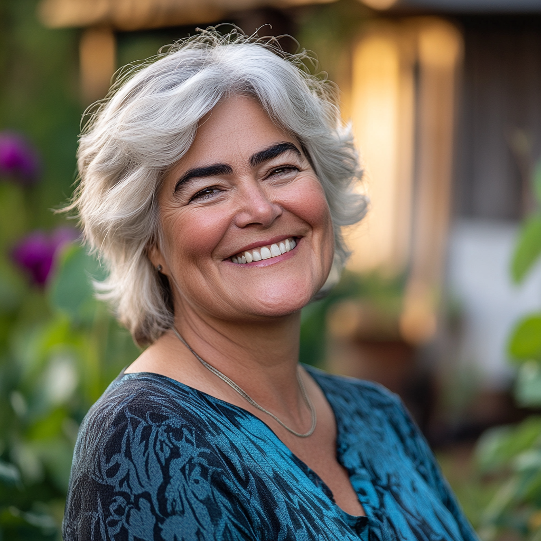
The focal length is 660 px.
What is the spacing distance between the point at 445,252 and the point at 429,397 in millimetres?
1234

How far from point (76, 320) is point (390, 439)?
4.24 feet

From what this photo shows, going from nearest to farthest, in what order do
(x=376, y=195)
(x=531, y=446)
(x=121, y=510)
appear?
(x=121, y=510), (x=531, y=446), (x=376, y=195)

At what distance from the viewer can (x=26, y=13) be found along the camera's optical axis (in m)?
7.32

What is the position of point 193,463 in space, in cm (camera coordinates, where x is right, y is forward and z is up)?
(-14, 120, -35)

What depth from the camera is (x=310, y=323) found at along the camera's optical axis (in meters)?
3.25

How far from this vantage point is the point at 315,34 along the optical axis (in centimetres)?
542

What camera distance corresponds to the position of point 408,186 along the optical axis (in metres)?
5.82

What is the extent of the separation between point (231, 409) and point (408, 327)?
4.07 metres

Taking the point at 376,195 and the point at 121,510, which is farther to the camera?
the point at 376,195

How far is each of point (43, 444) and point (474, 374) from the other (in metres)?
3.71

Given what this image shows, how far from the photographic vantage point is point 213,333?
5.15 ft

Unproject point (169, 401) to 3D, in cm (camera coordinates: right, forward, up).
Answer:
(-20, 130, -26)

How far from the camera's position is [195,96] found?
56.2 inches

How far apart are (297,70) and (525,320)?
3.89 feet

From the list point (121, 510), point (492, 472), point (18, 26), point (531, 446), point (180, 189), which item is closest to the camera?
point (121, 510)

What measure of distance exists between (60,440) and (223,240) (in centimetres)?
129

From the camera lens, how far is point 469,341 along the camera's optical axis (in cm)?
538

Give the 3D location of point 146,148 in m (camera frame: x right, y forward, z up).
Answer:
(-0.27, 1.42, 0.26)

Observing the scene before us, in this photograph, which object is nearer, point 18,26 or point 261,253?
point 261,253

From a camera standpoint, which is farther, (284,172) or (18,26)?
(18,26)

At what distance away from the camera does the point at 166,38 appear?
6242 millimetres

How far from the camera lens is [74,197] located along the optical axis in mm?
1774
